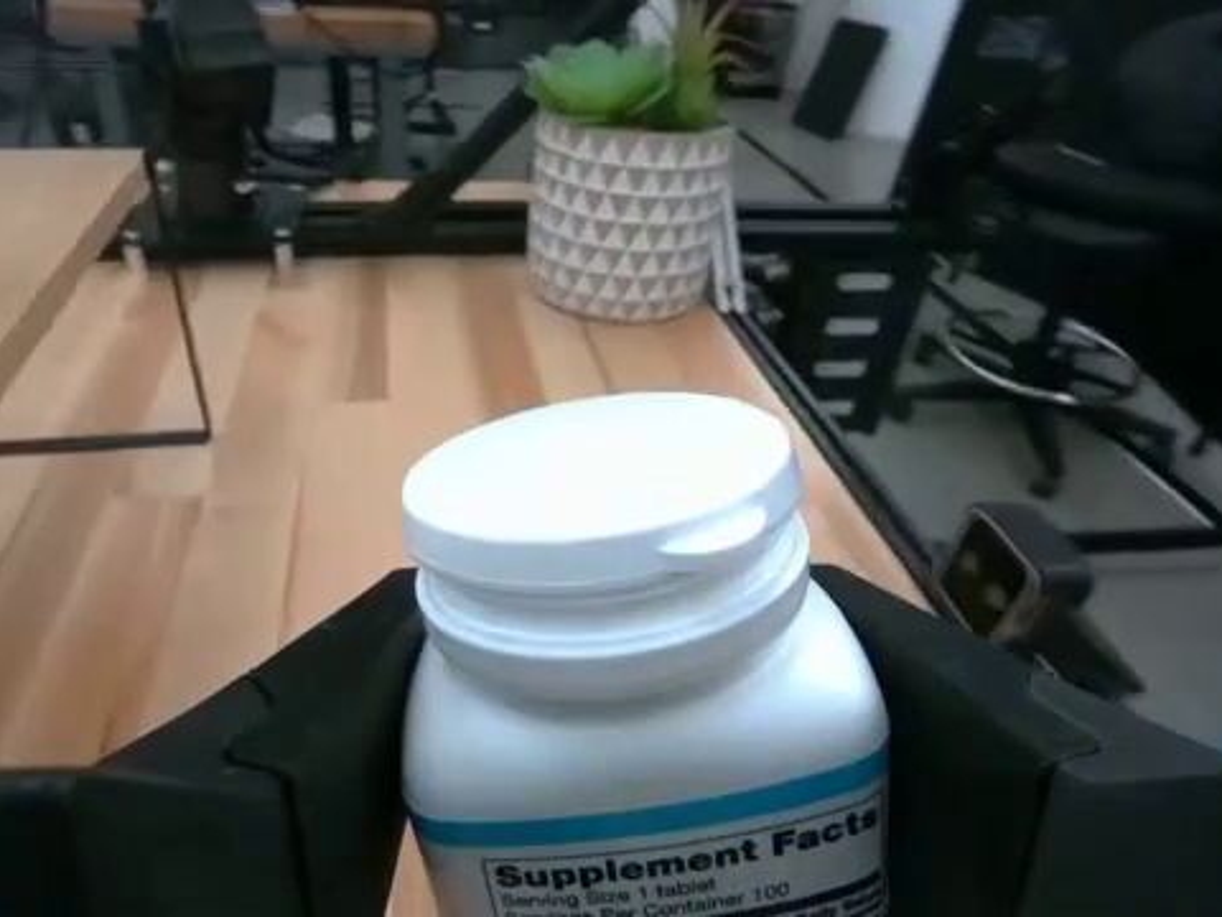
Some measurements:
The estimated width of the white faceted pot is 13 centimeters.
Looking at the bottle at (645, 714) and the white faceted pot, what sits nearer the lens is the bottle.
